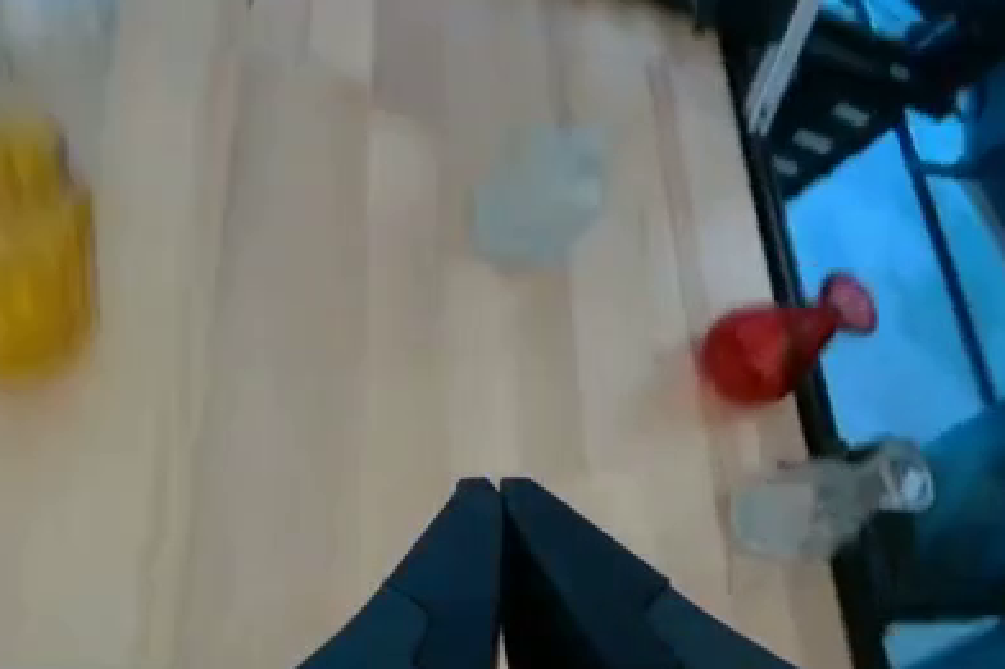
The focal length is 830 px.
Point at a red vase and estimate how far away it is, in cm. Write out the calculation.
Pixel: (770, 337)
Edge pixels: (712, 388), (855, 279)
Apparent size = sqrt((855 - 712)^2 + (388 - 279)^2) = 180 px
True size ≈ 11.0 cm
Depth = focal length * true size / apparent size = 830 * 11.0 / 180 = 50.7 cm
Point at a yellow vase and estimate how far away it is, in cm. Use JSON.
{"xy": [6, 216], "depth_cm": 24.7}
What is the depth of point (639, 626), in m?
0.066
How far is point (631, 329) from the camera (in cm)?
55.6
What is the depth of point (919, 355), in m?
2.295
